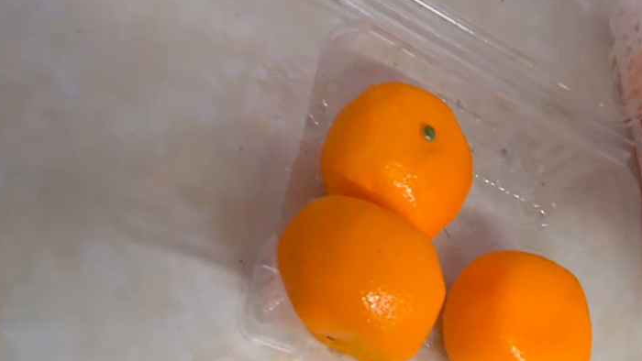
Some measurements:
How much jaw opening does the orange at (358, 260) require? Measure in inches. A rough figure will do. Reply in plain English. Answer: Roughly 3 inches.
